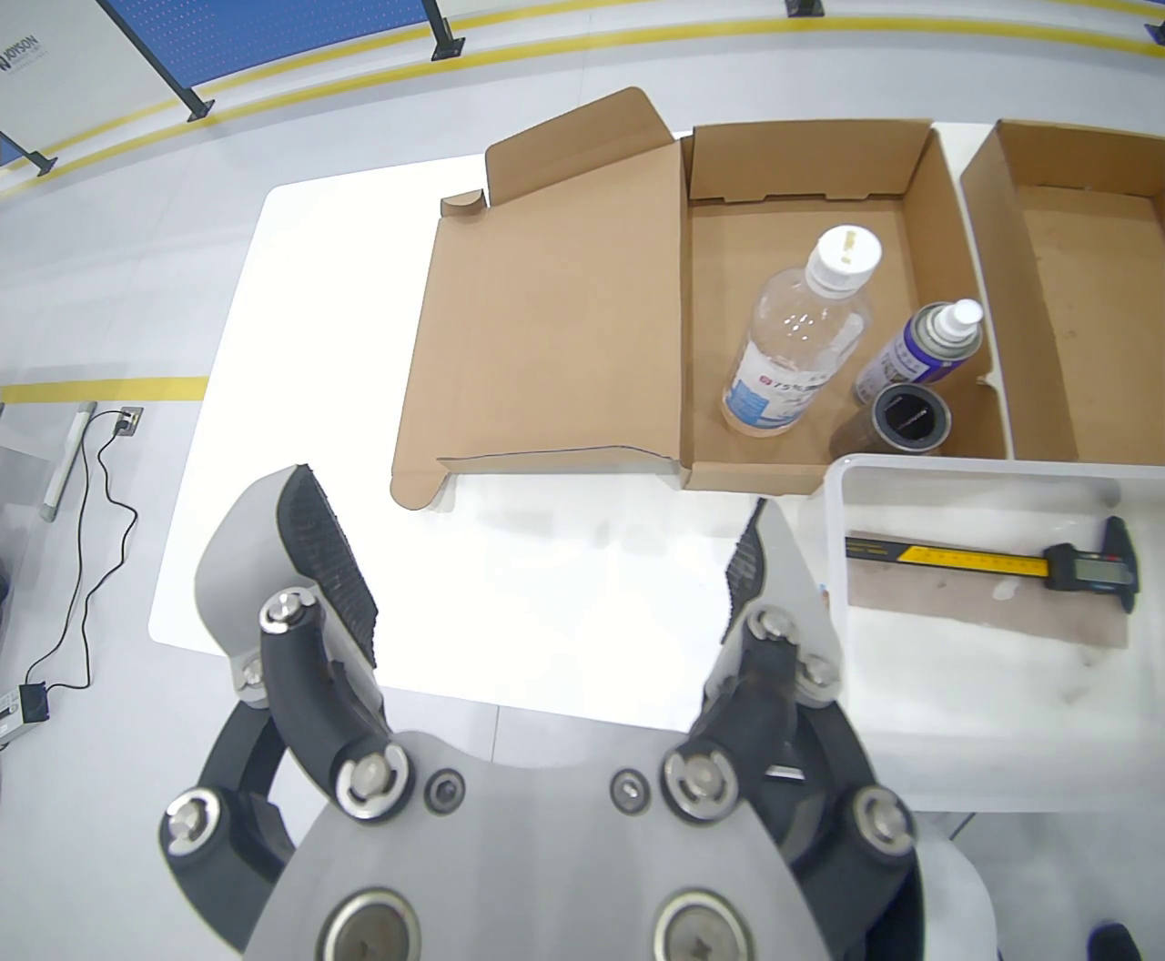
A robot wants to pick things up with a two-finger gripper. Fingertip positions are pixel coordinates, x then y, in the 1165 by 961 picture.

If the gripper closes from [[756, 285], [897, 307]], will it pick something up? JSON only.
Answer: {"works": true}

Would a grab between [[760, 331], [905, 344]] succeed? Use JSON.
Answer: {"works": false, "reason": "slips"}

